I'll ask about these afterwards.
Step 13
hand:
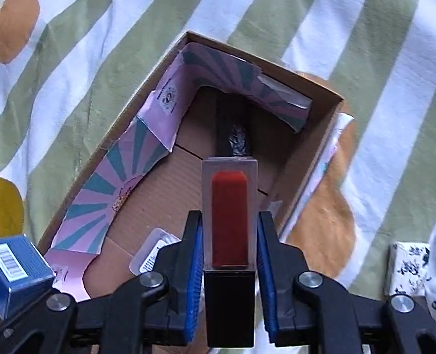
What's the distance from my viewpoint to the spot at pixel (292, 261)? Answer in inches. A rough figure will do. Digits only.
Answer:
3
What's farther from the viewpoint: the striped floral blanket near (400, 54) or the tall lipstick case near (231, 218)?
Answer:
striped floral blanket
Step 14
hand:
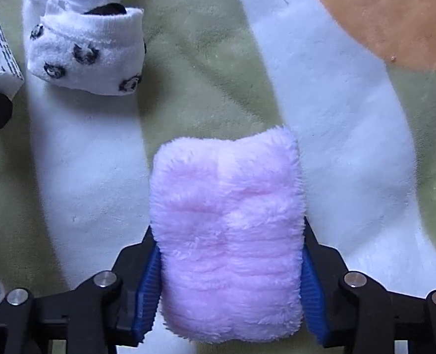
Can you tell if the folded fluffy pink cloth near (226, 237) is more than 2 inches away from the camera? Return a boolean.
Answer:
True
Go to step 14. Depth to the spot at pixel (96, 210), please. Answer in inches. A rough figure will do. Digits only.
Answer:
6
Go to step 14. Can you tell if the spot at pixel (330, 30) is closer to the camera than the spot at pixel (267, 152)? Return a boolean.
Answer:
False
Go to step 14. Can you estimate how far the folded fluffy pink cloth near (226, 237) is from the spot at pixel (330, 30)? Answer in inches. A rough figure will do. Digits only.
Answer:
5
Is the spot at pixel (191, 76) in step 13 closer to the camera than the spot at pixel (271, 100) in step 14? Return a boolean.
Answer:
False
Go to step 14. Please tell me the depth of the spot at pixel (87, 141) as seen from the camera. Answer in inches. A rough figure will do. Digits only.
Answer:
6
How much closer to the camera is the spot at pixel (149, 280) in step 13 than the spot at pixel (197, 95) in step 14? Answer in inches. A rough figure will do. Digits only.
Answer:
3
